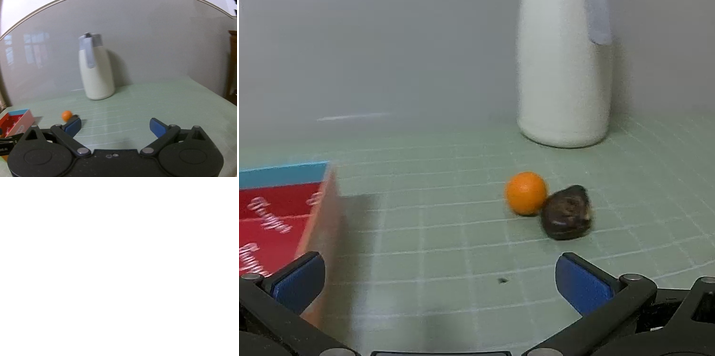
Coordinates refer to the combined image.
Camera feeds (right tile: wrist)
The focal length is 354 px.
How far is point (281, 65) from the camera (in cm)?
50.8
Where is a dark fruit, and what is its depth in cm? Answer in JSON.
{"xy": [565, 212], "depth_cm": 28.1}
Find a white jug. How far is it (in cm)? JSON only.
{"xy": [565, 45], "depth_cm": 37.6}
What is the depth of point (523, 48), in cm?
41.6
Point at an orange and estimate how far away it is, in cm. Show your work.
Position in the image: (526, 192)
Endpoints: (513, 212), (536, 174)
Size in the image = √((536 - 513)² + (212 - 174)²) = 44 px
Physical size ≈ 4.1 cm
Distance = focal length · physical size / size in the image = 354 · 4.1 / 44 = 33.0 cm
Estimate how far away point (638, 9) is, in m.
0.47
